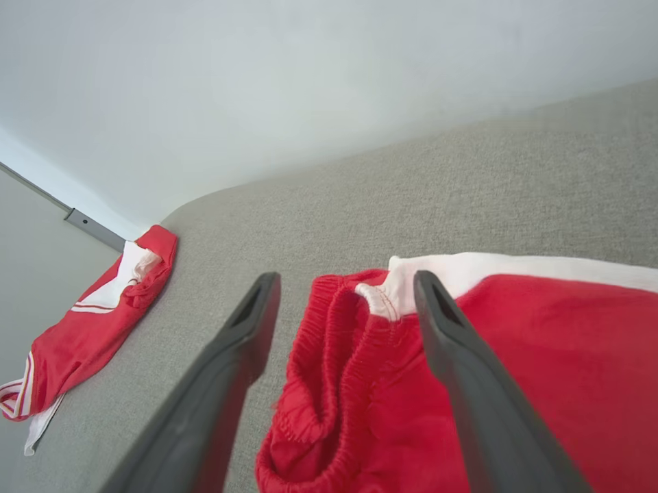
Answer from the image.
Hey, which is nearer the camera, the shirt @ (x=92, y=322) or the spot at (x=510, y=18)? The spot at (x=510, y=18).
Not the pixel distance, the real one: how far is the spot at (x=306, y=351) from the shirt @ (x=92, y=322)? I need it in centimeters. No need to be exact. Roughly 38 cm.
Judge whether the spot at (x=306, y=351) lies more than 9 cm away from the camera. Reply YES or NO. YES.
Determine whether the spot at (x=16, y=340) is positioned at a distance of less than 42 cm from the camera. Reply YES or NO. NO.
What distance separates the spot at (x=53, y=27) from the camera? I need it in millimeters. Roughly 555 mm.
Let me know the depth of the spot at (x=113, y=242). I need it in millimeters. Roughly 1013 mm.
